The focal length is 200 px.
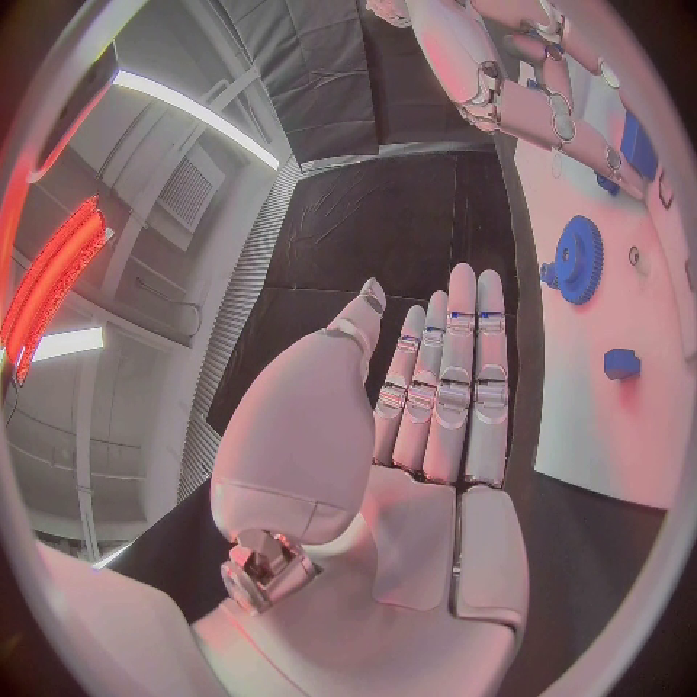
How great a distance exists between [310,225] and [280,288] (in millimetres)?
349

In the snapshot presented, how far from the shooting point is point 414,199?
2.704 ft

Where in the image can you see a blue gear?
(580, 260)

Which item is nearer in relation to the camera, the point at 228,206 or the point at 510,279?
the point at 510,279

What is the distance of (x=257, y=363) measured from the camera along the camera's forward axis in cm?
97.4

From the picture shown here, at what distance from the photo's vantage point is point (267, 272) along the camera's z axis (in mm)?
1171

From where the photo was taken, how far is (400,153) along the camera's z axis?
94.3 centimetres

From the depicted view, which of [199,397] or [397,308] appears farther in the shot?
[199,397]

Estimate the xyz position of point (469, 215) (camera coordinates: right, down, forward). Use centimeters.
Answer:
(50.9, -47.2, 69.7)

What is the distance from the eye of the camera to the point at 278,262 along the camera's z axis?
3.757ft

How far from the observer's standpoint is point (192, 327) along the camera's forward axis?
1.435m

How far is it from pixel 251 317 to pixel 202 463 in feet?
2.994

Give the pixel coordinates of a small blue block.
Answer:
(620, 363)

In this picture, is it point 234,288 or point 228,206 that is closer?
point 234,288

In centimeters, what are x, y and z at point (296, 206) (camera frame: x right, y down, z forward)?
(-37.8, -79.4, 119.3)

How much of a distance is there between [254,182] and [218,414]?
74.23 inches

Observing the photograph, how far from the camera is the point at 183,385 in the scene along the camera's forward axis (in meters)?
1.340

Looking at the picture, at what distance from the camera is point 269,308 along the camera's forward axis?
1.072 meters

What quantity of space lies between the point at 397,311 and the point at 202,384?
1.446m
